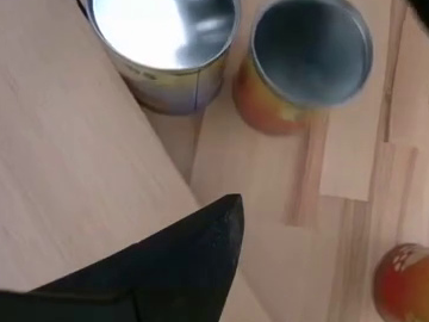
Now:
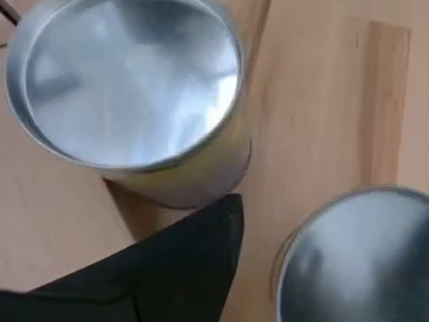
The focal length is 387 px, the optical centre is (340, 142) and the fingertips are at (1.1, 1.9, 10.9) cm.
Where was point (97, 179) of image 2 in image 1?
[117, 75]
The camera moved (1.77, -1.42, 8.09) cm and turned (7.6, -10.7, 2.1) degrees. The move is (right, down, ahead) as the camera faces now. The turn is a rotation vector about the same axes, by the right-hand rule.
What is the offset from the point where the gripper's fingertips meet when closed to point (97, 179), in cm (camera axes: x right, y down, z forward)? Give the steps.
In image 1: (117, 75)
Lens distortion: small
With the camera's turn undone = (117, 75) rotated by (-7.6, 10.7, -2.1) degrees = (206, 137)
Shift in x = 206 − 97 = 109 px
Pixels from centre = 206 − 340 = -134 px
Depth = (focal length × move right − pixels from centre × move ahead) / shift = (387 × 1.77 − (-134) × 8.09) / 109 = (684.99 − (-1084.06)) / 109 = 1769.05 / 109 = 16.2 cm
Right of the camera = (x − centre x) × depth / focal length = (97 − 340) × 16.2 / 387 = -10.2 cm
Down from the camera = (y − centre y) × depth / focal length = (179 − 142) × 16.2 / 387 = 1.5 cm
Offset = (right, down, depth) − fingertips = (-10.2, 1.5, 16.2) − (1.1, 1.9, 10.9) = (-11.3, -0.4, 5.3) cm
Between the fingers? no
